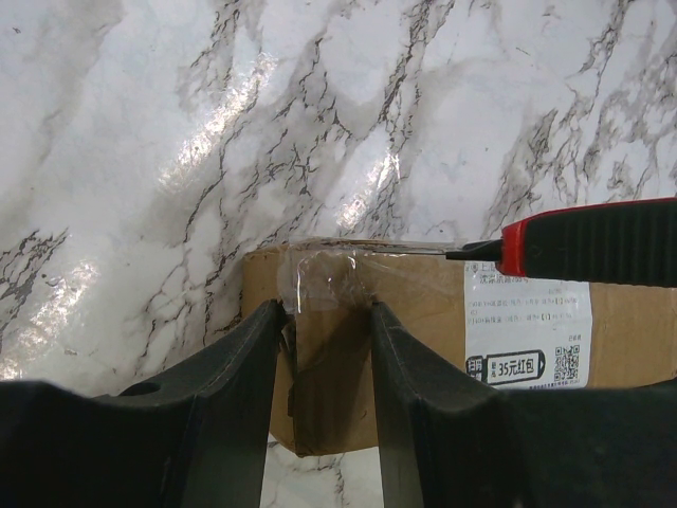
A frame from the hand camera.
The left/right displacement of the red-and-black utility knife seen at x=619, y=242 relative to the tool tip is 6.3 cm to the right.
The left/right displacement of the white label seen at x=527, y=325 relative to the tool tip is 8.7 cm to the right.
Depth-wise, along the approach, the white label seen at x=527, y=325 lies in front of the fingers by 1.1 cm.
